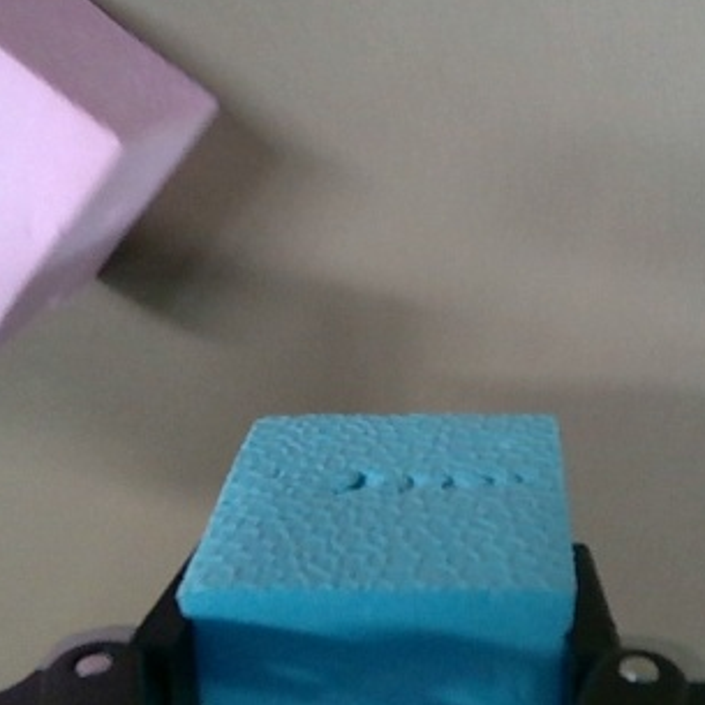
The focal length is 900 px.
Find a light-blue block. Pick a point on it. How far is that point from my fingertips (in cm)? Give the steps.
Where the fingertips would meet: at (392, 614), depth ≈ 16.4 cm
Light-blue block: at (377, 590), depth ≈ 12.9 cm
Ahead = object depth - fingertip depth = 12.9 - 16.4 = -3.5 cm
Right of the fingertips ≈ 0.0 cm
Down from the fingertips ≈ -1.7 cm
Distance = √(ahead² + right² + down²) = √((-3.5)² + 0.0² + (-1.7)²) = 3.9 cm
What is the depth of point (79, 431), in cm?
25.9
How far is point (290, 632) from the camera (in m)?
0.130
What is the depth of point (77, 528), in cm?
26.9
